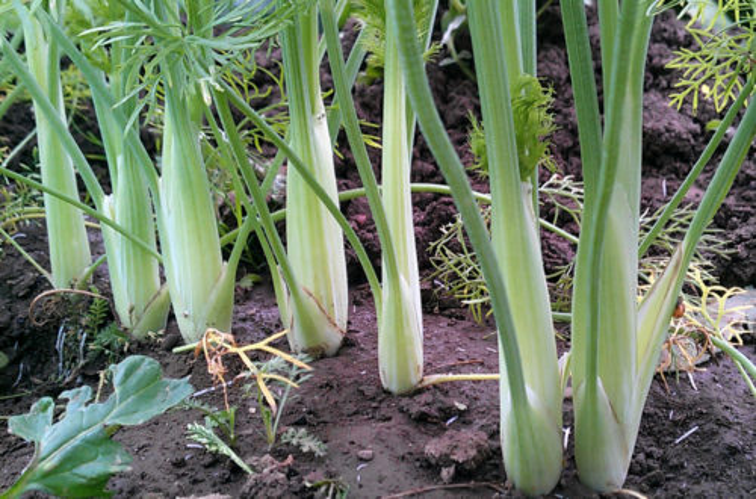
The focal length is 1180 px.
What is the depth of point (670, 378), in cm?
72.1
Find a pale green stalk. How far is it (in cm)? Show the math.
Location: (402, 241)
Edges: (390, 23), (402, 392)
Span in pixels = √((402 − 390)² + (392 − 23)²) = 369 px
Actual span ≈ 22.0 cm
Distance = focal length × actual span / span in pixels = 1180 × 22.0 / 369 = 70.4 cm
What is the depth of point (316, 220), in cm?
75.9
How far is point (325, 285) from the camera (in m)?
0.762
